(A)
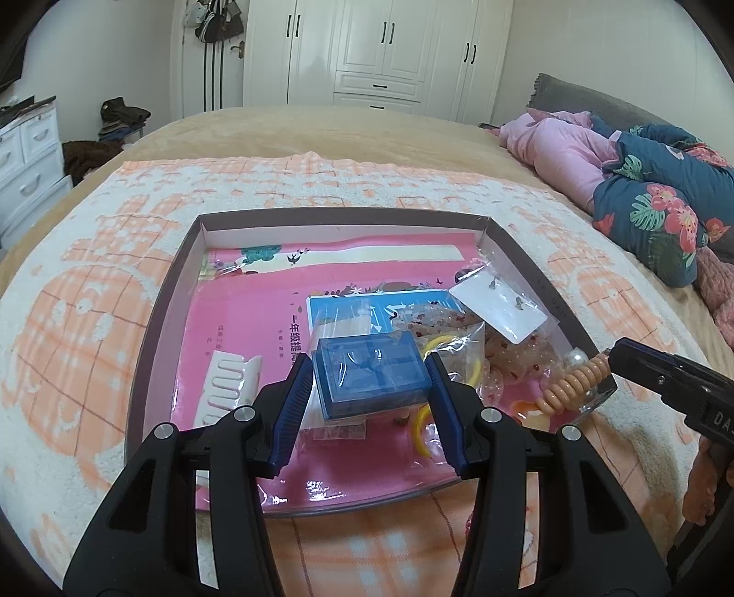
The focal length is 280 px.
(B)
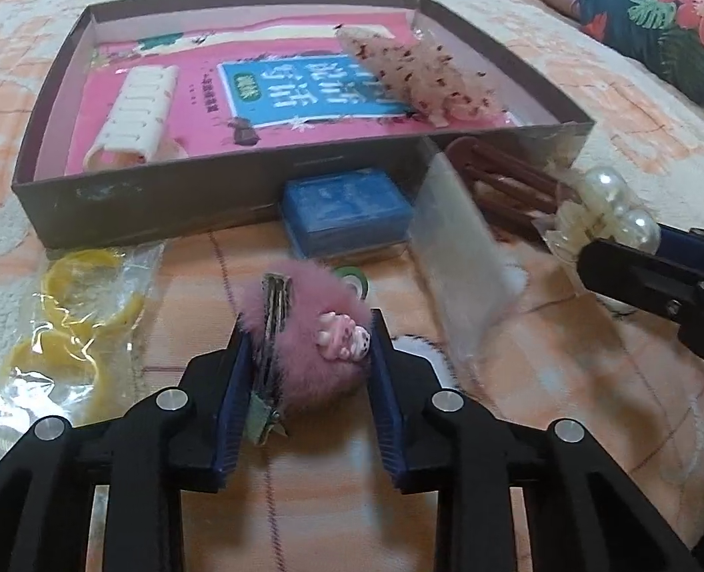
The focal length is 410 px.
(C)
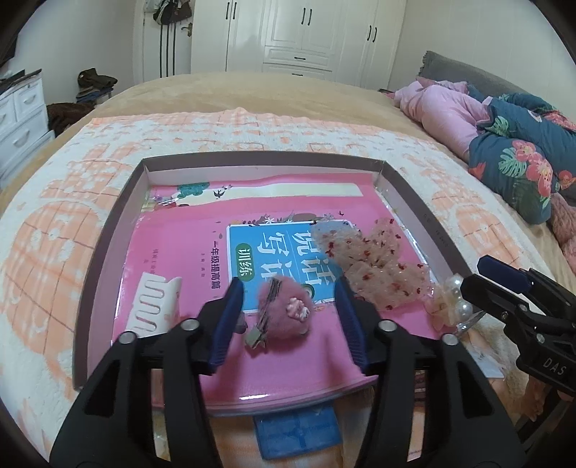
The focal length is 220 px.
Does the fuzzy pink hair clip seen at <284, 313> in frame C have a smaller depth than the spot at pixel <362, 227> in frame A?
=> Yes.
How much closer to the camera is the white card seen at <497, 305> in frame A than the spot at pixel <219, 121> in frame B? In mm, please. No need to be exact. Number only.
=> 29
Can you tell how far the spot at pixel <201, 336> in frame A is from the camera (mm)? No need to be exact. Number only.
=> 173
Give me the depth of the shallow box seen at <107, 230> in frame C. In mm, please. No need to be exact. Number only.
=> 132
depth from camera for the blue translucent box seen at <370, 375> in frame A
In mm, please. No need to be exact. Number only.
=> 101
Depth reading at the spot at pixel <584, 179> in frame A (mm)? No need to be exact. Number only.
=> 555
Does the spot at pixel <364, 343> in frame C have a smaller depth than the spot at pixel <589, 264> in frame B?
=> Yes.
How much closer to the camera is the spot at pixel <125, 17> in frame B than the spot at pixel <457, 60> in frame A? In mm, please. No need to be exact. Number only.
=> 1627
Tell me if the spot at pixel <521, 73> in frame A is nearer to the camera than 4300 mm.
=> Yes.
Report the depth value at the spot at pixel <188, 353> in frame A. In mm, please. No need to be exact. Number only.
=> 161
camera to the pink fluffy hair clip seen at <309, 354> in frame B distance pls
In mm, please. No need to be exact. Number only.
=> 96
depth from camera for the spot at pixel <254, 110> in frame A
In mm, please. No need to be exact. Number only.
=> 1037
